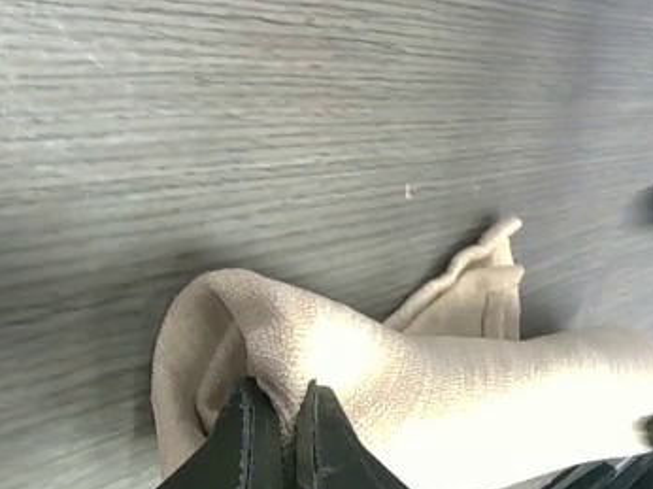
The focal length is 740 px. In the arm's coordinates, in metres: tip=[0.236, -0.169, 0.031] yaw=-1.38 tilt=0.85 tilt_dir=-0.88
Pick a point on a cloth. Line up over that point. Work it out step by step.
Cloth: pixel (453, 395)
Spot straight below the gripper: (213, 349)
Offset right in the picture ≈ 0.056 m
Offset up in the picture ≈ -0.026 m
Picture right, in the arm's axes = (cos(yaw), sin(yaw)) = (cos(-1.38), sin(-1.38)) = (0.190, -0.982)
Picture up, in the arm's axes = (-sin(yaw), cos(yaw)) = (0.982, 0.190)
Move = offset right × picture right + offset up × picture up = 0.056 × (0.190, -0.982) + (-0.026) × (0.982, 0.190) = (-0.015, -0.060) m
Target = tip + move = (0.236, -0.169) + (-0.015, -0.060) = (0.221, -0.229) m
Length of the move = √((-0.015)² + (-0.060)²) = 0.062 m
Already lined up (within 0.02 m)? 0.062 ≥ 0.02, so no
